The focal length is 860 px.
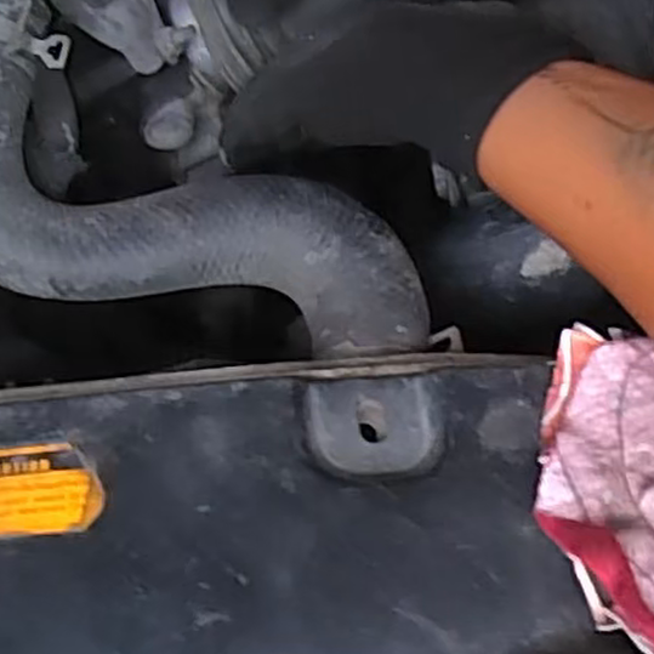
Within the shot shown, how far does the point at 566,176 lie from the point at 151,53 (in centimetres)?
17.3

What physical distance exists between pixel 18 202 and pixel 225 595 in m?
0.151

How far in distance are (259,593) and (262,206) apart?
0.466ft

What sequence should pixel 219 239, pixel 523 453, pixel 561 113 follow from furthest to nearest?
pixel 219 239 > pixel 561 113 > pixel 523 453

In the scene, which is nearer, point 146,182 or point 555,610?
point 555,610

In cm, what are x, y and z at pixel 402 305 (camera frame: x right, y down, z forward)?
(2.4, -0.7, 28.3)

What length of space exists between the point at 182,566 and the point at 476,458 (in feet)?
0.260

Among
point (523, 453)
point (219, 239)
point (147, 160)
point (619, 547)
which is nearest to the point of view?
point (619, 547)

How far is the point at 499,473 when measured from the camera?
0.735ft

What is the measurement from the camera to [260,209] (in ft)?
0.979

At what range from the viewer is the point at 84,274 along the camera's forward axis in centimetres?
28.5

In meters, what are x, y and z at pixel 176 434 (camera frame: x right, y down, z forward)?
(-0.040, 0.028, 0.226)

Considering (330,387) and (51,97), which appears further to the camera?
(51,97)

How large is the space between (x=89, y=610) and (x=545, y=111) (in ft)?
0.623

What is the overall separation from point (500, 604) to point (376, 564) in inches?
1.17

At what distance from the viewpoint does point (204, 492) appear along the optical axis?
0.217m

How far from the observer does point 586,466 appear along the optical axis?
22.2cm

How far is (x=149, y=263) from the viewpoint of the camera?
0.290 m

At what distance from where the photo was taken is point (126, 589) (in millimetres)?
202

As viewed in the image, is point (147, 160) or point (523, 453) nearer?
point (523, 453)

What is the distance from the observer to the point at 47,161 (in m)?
0.317

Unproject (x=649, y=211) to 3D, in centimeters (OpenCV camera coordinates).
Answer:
(8.4, -3.0, 22.9)

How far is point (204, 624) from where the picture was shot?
0.648ft
